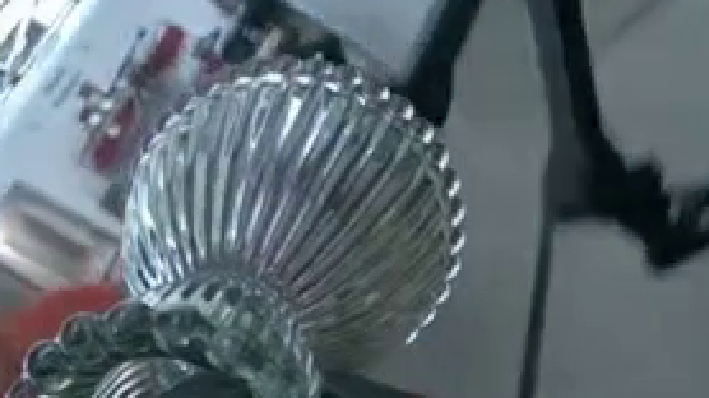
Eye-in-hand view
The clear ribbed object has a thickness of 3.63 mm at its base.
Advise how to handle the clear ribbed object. Grip it gently; it may be breakable.
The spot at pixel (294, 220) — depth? 13.6 centimetres
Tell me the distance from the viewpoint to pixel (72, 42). 436.0 centimetres
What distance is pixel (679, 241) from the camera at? 94.2 centimetres
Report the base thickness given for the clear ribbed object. 3.63 mm
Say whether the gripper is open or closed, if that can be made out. The gripper can't be seen clearly enough to tell whether it is open or closed.
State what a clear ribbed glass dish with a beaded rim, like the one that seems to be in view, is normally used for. It is normally used for serving or holding small amounts of food, such as dessert or sweets.
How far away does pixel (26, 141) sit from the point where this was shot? 420.2 centimetres
